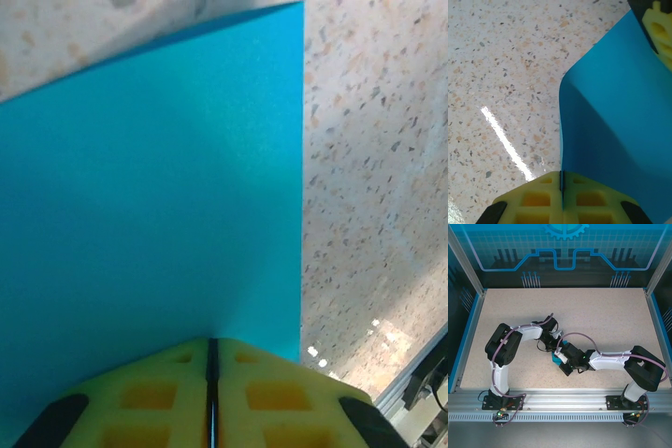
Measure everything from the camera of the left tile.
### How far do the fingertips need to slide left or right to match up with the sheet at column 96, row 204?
The left/right gap between the gripper fingers and the sheet at column 96, row 204 measures 0.7 in left.

